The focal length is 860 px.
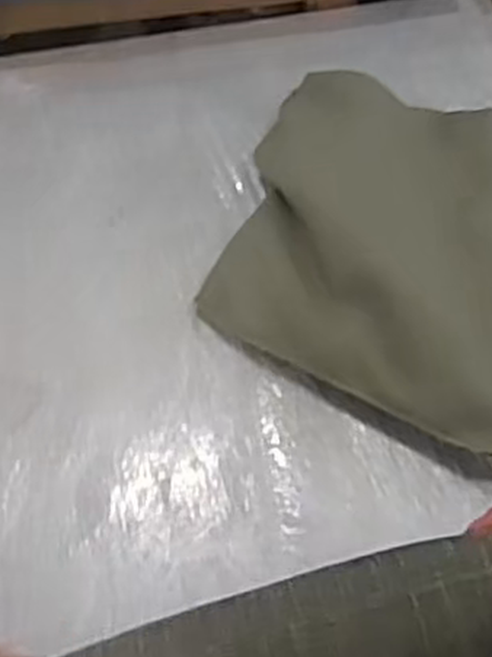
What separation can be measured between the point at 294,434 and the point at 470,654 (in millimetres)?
478

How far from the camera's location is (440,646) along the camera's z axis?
45.4cm

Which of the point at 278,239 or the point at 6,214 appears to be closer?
the point at 278,239

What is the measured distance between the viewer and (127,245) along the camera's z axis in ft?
3.538

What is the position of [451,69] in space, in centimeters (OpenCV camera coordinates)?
(30.4, -38.1, 124.1)

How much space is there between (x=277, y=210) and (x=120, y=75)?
40.2cm

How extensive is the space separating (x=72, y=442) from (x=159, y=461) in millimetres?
97

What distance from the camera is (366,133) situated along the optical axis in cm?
103.7

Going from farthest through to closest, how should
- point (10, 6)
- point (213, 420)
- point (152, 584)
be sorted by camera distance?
point (10, 6) > point (213, 420) > point (152, 584)

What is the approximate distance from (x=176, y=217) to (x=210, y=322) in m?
0.170

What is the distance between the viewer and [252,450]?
935mm

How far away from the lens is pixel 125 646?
1.472 ft

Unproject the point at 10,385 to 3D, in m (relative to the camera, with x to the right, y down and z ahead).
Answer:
(-0.264, 0.061, 0.977)

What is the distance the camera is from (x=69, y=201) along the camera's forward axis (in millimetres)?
1131

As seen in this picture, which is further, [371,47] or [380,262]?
[371,47]

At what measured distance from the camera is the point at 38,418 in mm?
955

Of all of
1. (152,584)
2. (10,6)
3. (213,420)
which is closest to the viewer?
(152,584)

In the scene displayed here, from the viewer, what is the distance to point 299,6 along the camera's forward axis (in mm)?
1346

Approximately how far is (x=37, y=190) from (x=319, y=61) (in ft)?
1.547

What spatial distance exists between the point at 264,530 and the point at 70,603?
0.196 meters

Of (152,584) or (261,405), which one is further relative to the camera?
(261,405)

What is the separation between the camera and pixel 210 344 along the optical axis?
1.001 meters

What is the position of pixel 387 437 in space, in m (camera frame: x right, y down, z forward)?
(0.147, 0.110, 0.936)
